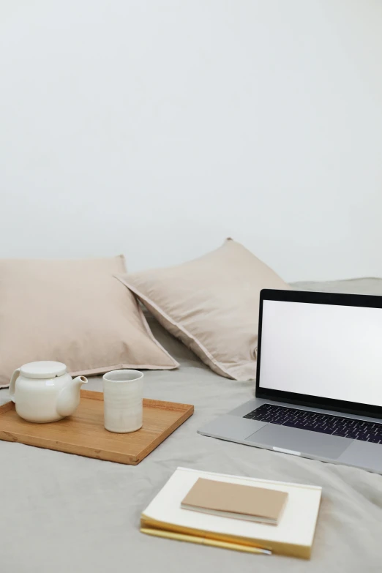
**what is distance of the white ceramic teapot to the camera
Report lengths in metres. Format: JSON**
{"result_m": 1.27}

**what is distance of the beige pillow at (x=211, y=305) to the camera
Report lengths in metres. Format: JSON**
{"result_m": 1.76}

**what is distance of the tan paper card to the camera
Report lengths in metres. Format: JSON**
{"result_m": 1.02}

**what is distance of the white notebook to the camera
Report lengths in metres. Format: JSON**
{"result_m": 0.99}

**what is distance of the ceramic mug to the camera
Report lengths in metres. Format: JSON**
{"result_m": 1.24}

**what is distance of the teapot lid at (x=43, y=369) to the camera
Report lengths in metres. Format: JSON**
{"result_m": 1.28}

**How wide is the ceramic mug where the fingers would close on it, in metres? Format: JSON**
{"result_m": 0.06}

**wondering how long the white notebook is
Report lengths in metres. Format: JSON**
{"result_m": 0.21}

